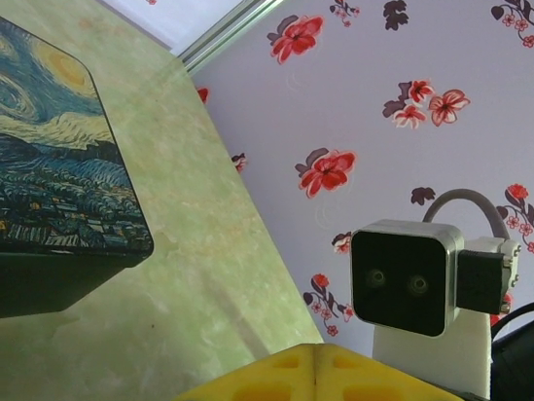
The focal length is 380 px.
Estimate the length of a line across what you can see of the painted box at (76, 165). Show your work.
Actual span ≈ 18.2 cm
Edge pixels: (76, 59), (76, 300)
Span in pixels = 300 − 59 = 241 px
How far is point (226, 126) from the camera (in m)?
0.795
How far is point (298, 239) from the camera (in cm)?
73.7
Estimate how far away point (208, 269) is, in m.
0.459
